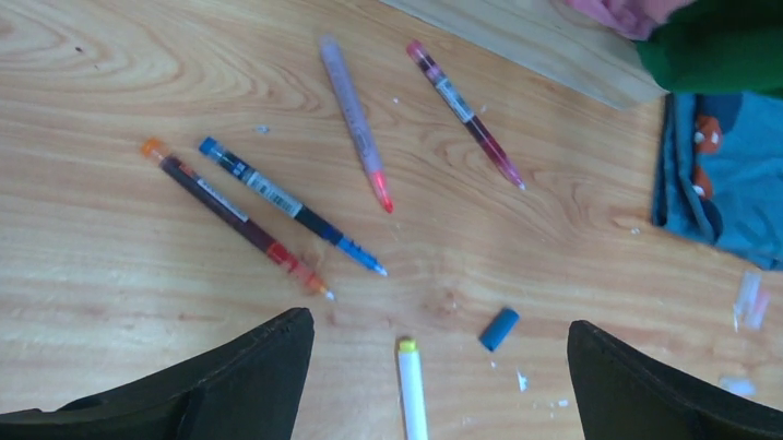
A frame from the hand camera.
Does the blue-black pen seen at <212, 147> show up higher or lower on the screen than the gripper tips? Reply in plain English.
In the 2D image, the blue-black pen seen at <212, 147> appears higher than the gripper tips.
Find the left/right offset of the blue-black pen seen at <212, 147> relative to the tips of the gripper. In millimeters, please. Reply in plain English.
Seen from the wrist camera, the blue-black pen seen at <212, 147> is offset from the fingertips by 117 millimeters to the left.
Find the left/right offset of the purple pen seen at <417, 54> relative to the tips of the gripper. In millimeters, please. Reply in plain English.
Seen from the wrist camera, the purple pen seen at <417, 54> is offset from the fingertips by 18 millimeters to the left.
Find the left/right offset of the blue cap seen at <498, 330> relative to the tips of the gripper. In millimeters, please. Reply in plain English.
Seen from the wrist camera, the blue cap seen at <498, 330> is offset from the fingertips by 37 millimeters to the right.
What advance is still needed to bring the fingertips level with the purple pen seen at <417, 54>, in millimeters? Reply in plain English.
Ignoring sideways offset, the purple pen seen at <417, 54> is ahead of the fingertips along the gripper's axis by 208 millimeters.
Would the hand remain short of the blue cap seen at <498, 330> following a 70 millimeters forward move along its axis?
Yes.
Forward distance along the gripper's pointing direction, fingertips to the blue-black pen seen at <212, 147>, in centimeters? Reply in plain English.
Along the tool axis, the blue-black pen seen at <212, 147> sits beyond the tool tip by 11.5 centimeters.
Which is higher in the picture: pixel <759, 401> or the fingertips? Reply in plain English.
In the picture, the fingertips appear higher than pixel <759, 401>.
